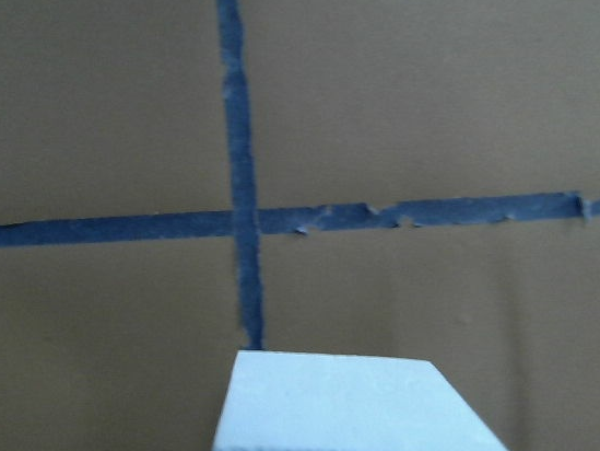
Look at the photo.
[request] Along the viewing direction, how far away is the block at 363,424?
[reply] 10.4cm.
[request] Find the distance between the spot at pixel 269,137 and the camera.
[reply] 19.6cm.
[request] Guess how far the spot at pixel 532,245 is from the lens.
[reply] 19.2cm.
